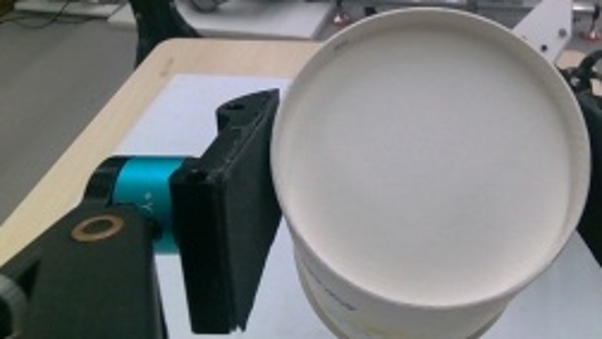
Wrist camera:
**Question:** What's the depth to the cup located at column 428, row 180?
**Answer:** 8.1 centimeters

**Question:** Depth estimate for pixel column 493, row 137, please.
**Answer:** 8.1 centimeters

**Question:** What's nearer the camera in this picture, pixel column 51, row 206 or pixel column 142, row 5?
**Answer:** Pixel column 51, row 206

